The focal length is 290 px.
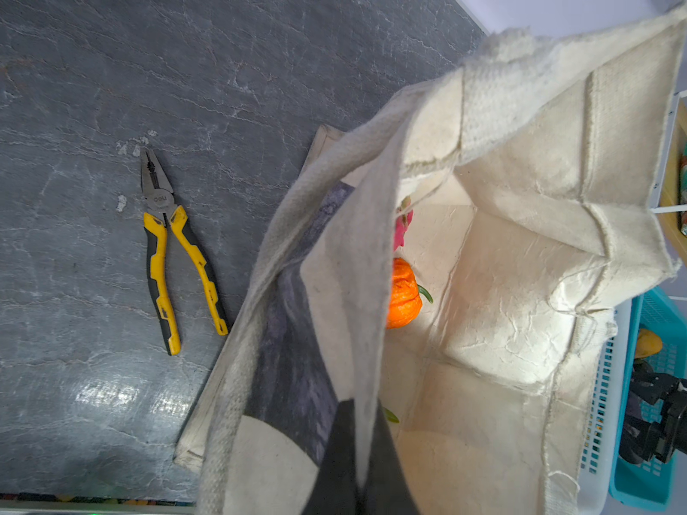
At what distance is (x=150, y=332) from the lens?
11.00 inches

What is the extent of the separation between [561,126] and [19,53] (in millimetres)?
407

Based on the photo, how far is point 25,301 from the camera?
0.245 meters

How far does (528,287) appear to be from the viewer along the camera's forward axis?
261mm

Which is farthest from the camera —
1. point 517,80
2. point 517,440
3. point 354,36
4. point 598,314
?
point 354,36

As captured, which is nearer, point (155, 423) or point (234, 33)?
point (155, 423)

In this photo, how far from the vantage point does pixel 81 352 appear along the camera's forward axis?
25.9 cm

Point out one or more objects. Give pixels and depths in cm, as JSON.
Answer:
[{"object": "small orange pumpkin", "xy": [402, 294], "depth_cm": 30.8}]

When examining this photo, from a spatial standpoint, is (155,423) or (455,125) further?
(155,423)

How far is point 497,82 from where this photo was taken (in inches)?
3.39

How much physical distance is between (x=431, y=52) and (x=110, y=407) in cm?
56.2

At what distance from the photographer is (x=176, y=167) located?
11.42 inches

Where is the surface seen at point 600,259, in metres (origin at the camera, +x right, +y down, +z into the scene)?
(0.194, 0.001, 0.211)

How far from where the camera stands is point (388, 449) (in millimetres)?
69

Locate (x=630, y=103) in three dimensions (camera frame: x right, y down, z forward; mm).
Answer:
(132, -66, 127)

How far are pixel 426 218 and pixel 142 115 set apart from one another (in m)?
0.309

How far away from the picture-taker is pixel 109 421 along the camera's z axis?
267 mm

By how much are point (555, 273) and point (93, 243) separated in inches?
15.73
